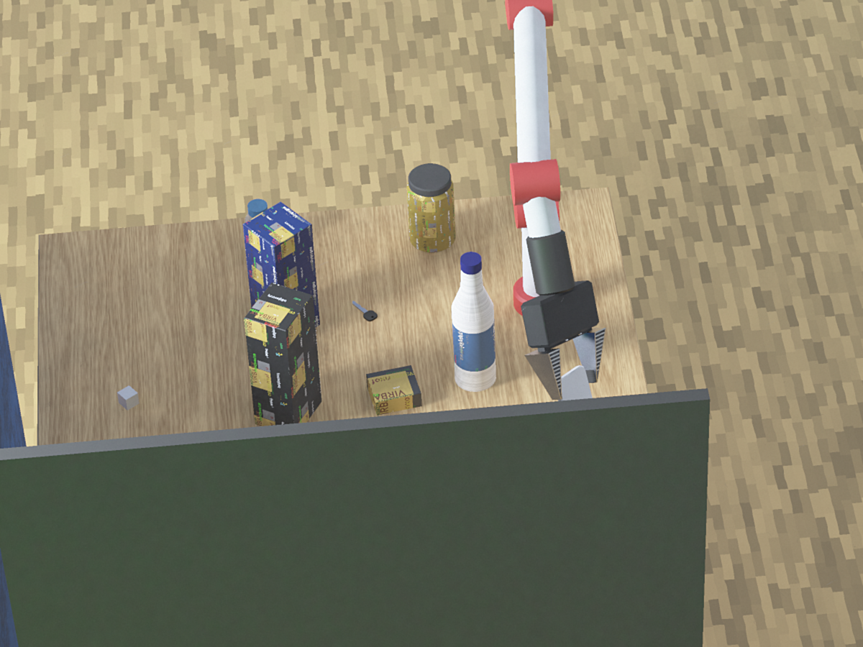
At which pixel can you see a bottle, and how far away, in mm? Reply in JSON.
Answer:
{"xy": [473, 328], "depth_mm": 4632}

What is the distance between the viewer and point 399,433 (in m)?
4.050

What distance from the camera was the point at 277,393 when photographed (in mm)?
4615

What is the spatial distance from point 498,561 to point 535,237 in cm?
43.6

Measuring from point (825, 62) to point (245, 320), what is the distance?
2299 millimetres

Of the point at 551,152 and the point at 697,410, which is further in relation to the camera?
the point at 551,152

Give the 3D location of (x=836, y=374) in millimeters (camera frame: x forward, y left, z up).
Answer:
(5870, -727, -92)

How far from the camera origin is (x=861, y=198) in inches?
244.86

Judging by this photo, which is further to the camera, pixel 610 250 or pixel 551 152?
pixel 551 152

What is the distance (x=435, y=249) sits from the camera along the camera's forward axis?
492.8 cm

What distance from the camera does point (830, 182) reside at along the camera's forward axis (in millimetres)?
6256

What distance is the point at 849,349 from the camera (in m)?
5.918

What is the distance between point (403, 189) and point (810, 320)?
2.783 feet

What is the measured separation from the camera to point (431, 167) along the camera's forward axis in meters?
4.891

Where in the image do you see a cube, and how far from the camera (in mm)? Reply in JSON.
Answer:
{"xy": [128, 397], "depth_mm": 4703}

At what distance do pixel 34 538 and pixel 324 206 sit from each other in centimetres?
221.5

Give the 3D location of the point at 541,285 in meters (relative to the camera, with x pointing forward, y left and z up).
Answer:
(4.330, -0.145, 0.051)

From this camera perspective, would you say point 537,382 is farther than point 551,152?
No

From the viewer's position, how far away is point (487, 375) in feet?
15.433
